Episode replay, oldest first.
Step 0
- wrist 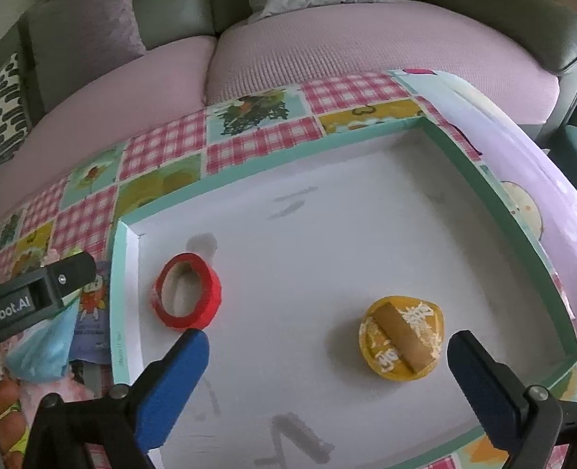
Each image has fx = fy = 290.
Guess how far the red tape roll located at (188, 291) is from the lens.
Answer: 20.3 cm.
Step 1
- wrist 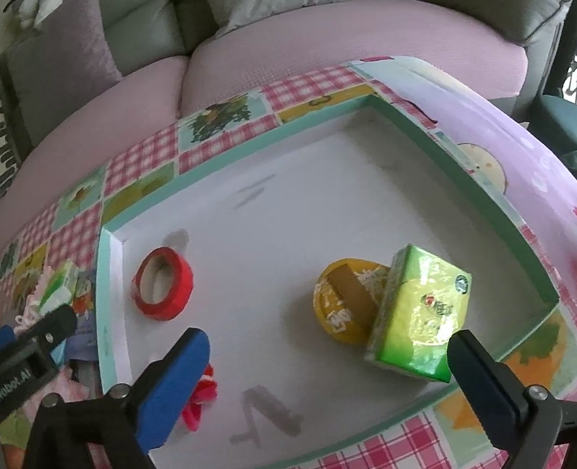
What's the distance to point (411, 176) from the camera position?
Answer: 20.4 cm.
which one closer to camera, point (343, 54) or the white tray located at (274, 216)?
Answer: The white tray located at (274, 216).
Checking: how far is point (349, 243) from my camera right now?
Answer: 18.9 cm.
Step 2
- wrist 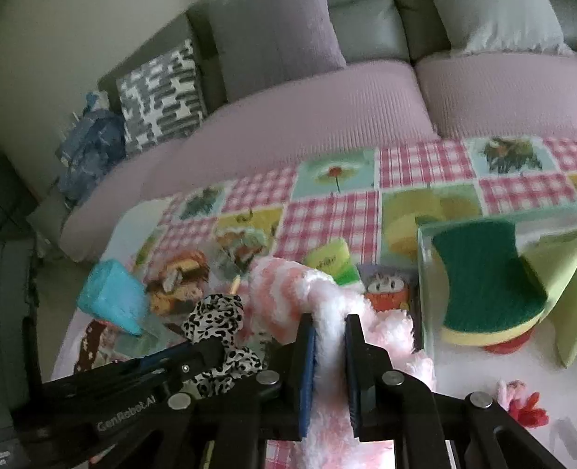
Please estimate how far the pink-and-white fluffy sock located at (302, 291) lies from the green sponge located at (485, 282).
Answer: 13.0 cm.
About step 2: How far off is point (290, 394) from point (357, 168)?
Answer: 34.0 cm.
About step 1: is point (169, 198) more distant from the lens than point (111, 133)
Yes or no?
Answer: No.
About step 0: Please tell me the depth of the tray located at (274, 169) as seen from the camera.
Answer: 23.0 cm.
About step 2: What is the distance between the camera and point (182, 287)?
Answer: 27.0 cm.
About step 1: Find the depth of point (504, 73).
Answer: 43.5 cm.
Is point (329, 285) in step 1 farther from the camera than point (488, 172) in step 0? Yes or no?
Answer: No.
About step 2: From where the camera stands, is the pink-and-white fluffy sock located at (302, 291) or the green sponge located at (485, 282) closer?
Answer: The pink-and-white fluffy sock.
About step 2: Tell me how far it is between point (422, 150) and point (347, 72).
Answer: 48.3 cm.
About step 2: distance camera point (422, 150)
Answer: 34.2 cm.
